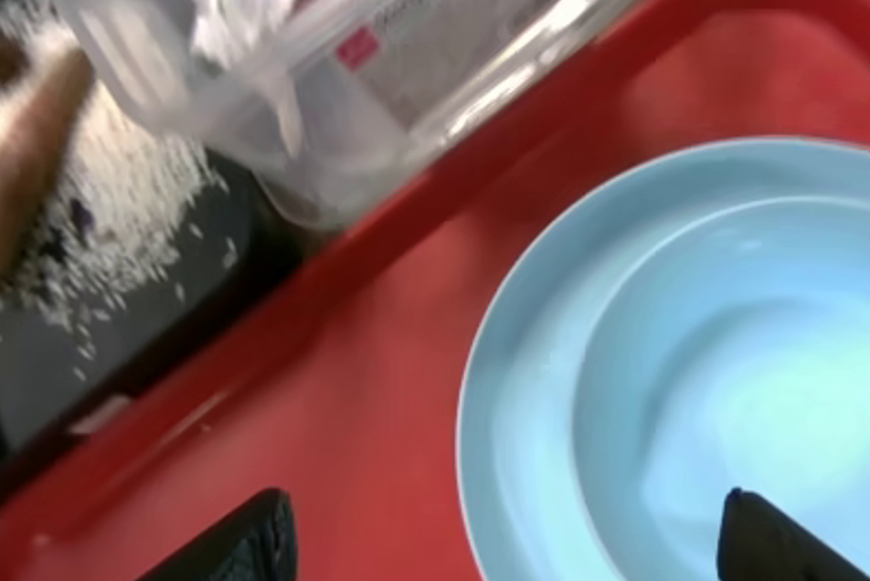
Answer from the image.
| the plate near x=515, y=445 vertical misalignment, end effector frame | Down: 0.08 m. |
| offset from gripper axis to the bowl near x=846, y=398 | Right: 0.10 m and down: 0.06 m. |
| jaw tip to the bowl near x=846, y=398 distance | 0.16 m. |
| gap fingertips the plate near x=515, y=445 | 0.15 m. |
